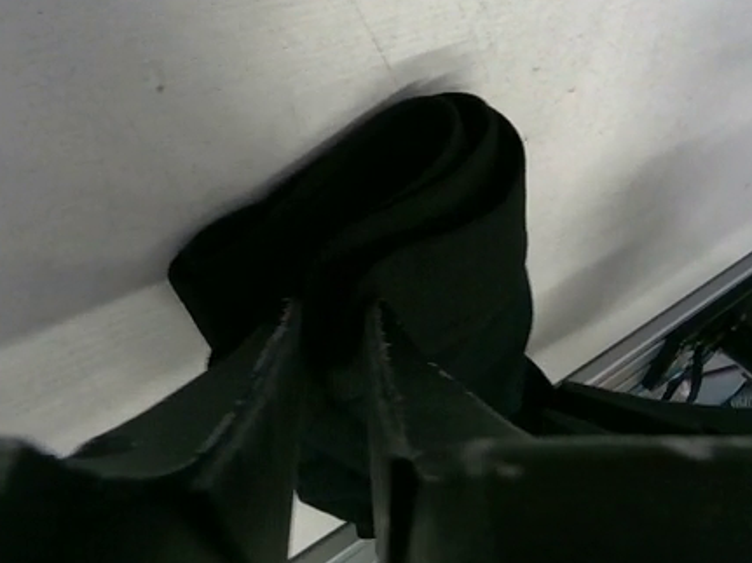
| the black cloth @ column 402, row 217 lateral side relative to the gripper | Right. |
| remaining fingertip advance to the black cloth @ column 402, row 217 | 0.019 meters. |
